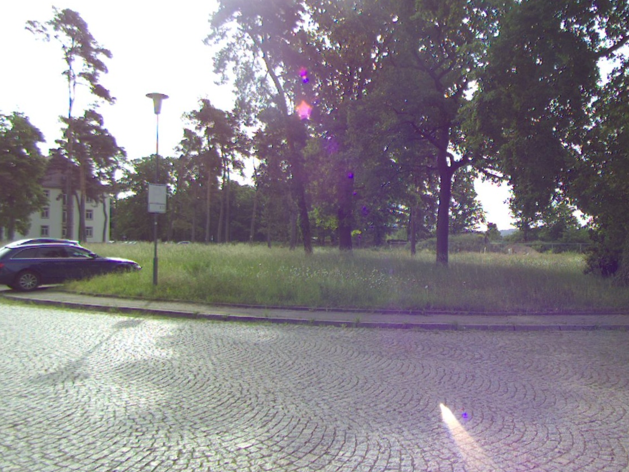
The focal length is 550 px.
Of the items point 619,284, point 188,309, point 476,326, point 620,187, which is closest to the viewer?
point 476,326

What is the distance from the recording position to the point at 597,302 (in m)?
12.6

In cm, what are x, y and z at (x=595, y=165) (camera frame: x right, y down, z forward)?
(865, -208, 1615)

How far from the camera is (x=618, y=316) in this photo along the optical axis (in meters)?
11.2

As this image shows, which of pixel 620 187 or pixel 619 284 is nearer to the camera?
pixel 619 284

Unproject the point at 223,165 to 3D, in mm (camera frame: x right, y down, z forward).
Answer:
(-12814, -9739, 81795)

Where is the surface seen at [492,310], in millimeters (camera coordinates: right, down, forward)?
(3989, 1600, 12005)

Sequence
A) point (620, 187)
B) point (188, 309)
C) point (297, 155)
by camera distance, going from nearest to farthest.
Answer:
1. point (188, 309)
2. point (620, 187)
3. point (297, 155)

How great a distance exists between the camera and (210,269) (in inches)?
629

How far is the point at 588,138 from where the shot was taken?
59.8 ft

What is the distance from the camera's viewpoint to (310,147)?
42679 mm

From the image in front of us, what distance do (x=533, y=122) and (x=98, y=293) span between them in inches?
463

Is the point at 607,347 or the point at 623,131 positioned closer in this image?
the point at 607,347

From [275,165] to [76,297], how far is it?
82.3 feet

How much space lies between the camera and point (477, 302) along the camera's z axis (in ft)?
40.8

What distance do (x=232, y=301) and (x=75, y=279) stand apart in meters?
6.37

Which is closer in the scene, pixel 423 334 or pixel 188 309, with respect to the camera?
pixel 423 334

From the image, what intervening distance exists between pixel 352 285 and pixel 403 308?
1.72m

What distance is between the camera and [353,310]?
455 inches

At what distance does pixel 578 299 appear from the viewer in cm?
1275

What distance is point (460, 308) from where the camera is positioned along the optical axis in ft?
40.1

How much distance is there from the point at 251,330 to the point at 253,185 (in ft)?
100.0

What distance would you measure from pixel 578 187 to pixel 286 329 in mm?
13816
